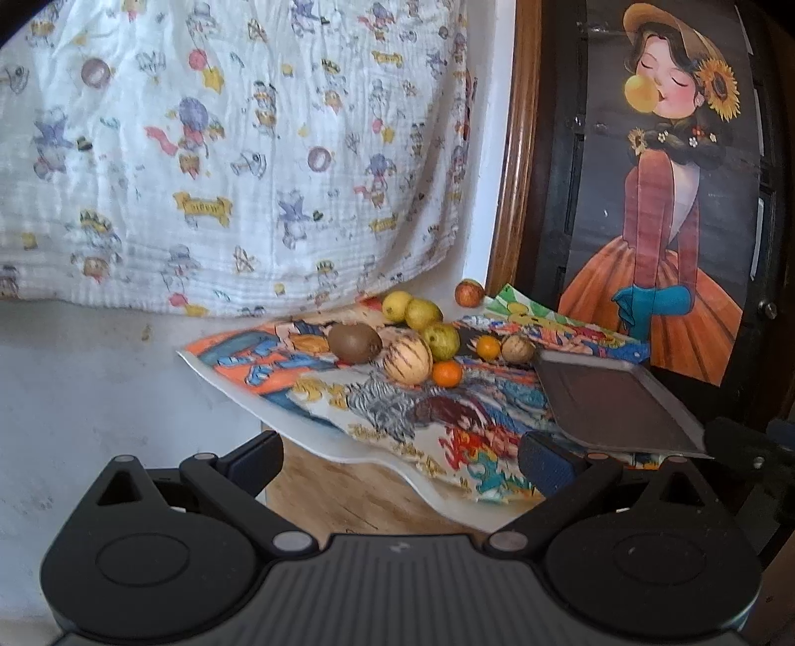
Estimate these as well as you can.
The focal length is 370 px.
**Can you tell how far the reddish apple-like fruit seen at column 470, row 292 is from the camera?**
Roughly 82.4 centimetres

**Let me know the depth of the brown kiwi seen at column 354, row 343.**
Roughly 40.5 centimetres

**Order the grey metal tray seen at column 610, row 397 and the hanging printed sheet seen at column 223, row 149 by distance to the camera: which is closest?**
The hanging printed sheet

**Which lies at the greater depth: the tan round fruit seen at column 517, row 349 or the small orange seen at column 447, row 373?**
The tan round fruit

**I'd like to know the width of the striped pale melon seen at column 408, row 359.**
Roughly 5.1 centimetres

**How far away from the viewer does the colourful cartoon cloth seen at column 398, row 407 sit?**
Roughly 32.7 centimetres

